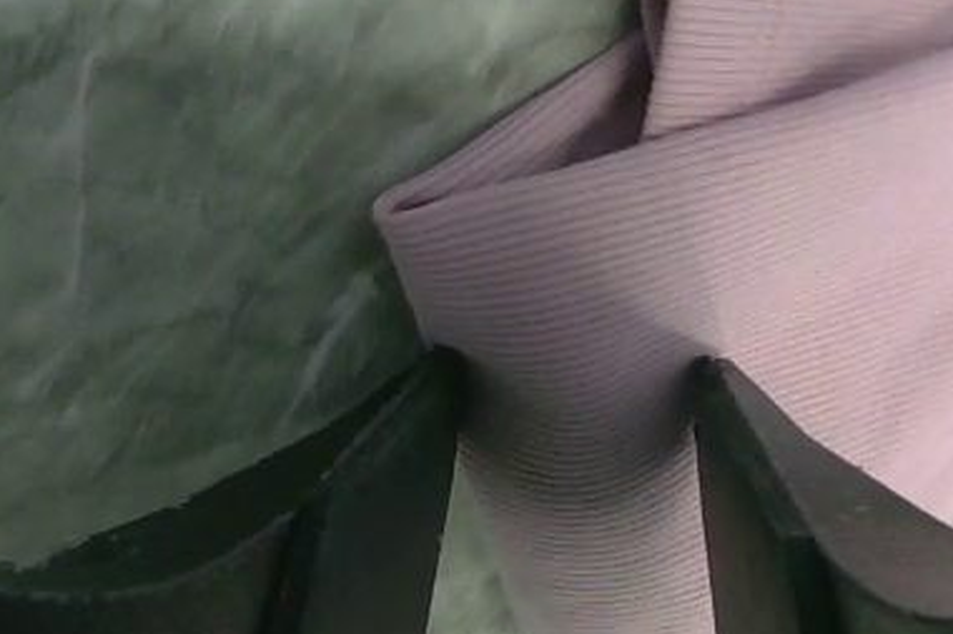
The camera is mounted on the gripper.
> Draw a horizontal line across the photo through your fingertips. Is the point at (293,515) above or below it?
Below.
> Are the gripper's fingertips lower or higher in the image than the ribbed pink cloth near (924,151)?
Lower.
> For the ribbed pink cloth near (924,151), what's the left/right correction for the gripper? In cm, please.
Right 5.9 centimeters.
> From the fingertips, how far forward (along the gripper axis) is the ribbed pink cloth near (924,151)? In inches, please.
1.6 inches.
